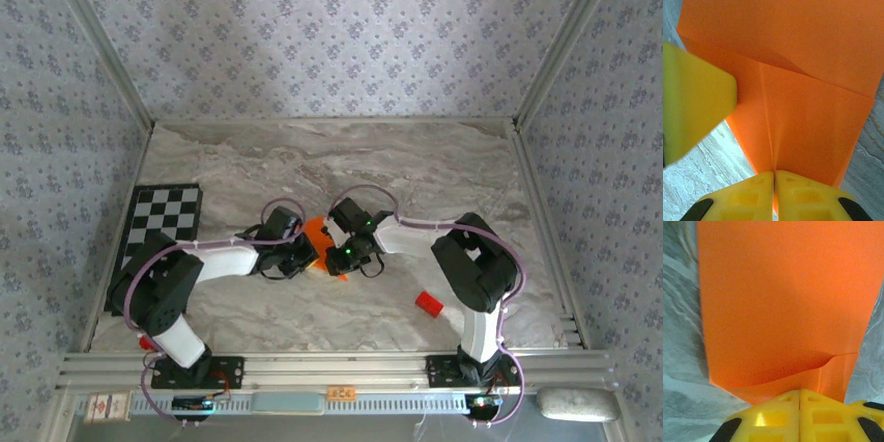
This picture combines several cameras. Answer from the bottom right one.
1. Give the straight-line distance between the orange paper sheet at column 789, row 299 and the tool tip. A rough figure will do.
2 in
